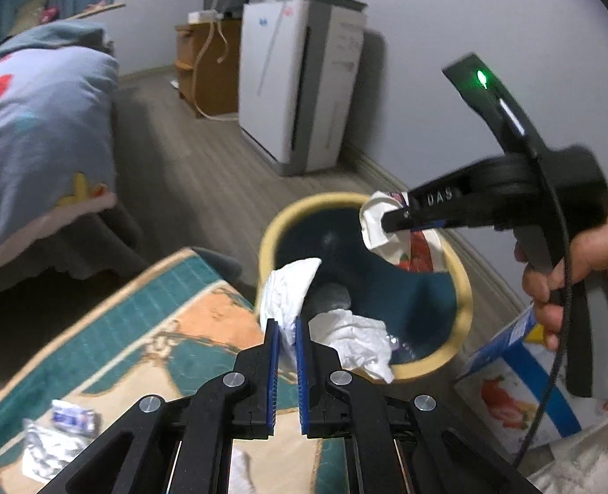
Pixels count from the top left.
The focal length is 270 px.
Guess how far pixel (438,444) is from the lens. Pixel (438,444) sits about 4.7cm away.
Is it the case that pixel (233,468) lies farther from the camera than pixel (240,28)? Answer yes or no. no
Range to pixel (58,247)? Estimated at 30.2cm.
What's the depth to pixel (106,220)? It's about 38.4cm away.
